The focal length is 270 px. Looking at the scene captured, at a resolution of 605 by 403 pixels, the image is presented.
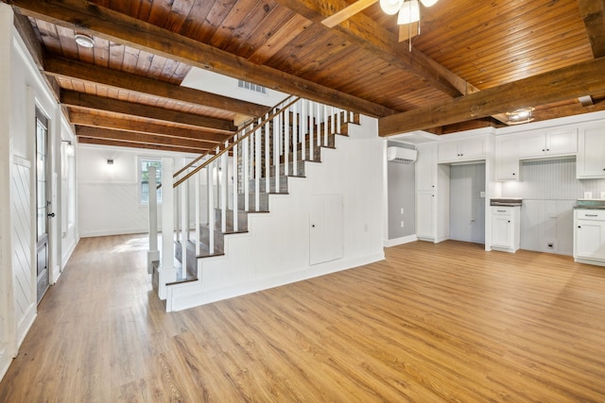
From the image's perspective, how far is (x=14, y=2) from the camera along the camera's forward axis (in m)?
1.94

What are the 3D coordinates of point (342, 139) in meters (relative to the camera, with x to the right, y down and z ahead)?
(0.67, -1.04, 4.43)

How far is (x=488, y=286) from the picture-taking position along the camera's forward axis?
3.62 m

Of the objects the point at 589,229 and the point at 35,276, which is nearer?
the point at 35,276

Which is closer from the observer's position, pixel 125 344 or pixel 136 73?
pixel 125 344

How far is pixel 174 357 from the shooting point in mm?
2096

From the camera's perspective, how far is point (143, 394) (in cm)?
170

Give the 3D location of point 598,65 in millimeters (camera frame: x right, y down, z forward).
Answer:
(3077, -1413, 2768)

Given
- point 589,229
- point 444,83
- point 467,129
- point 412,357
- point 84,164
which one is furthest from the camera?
point 84,164

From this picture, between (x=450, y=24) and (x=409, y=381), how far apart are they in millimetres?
3089

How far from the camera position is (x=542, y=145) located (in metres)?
5.34

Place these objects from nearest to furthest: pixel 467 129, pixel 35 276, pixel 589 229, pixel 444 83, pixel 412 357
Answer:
pixel 412 357, pixel 35 276, pixel 444 83, pixel 589 229, pixel 467 129

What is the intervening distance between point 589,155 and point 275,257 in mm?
5845

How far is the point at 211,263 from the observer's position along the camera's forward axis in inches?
124

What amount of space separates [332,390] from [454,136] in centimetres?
636

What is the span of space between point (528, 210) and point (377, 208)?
3598mm

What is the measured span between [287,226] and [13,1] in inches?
127

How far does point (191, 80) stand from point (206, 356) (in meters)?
3.65

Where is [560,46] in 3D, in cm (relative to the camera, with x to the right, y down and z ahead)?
(282, -170, 292)

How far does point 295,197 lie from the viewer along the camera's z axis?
390 centimetres

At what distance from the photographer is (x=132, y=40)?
2344 mm

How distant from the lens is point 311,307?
3.02 metres

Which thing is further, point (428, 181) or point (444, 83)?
point (428, 181)
